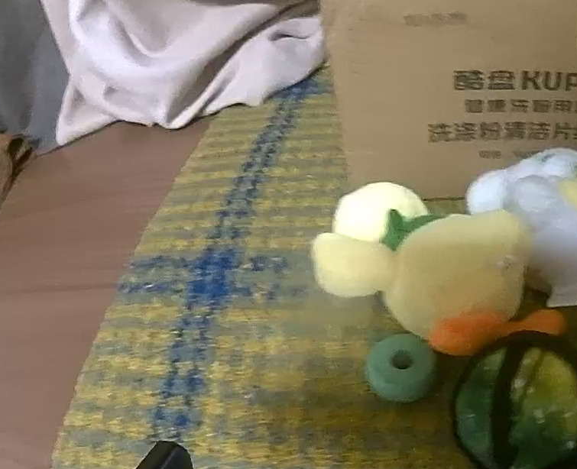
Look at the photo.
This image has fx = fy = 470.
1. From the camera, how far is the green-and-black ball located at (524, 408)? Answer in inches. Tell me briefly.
From the lens, the green-and-black ball located at (524, 408) is about 5.4 inches away.
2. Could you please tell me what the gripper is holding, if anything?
The gripper doesn't appear to be holding anything.
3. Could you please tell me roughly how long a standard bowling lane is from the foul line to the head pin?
It is about 18.3 metres, or 60 feet, from the foul line to the head pin.
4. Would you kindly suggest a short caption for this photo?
Soft toys beside a box on a woven mat
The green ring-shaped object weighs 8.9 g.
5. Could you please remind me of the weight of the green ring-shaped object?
8.9 g
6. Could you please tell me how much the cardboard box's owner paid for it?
I'm sorry, but the photo can't tell me what was paid for the box.
